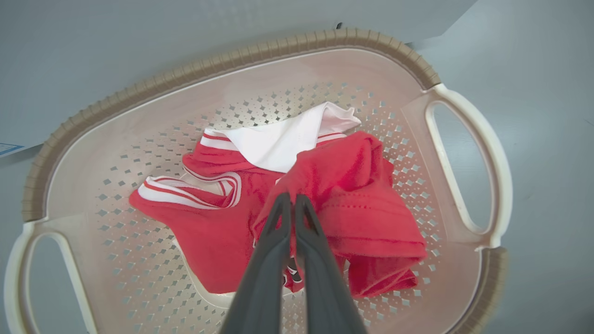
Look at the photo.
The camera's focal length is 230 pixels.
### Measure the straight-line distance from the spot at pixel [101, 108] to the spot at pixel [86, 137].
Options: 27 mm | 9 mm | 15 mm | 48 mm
27 mm

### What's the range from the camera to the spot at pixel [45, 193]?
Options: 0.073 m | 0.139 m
0.139 m

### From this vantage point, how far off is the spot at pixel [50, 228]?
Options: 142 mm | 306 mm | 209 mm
142 mm

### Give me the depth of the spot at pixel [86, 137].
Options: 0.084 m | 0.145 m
0.145 m

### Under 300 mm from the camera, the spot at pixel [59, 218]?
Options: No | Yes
Yes

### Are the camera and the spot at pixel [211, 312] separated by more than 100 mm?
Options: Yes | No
Yes

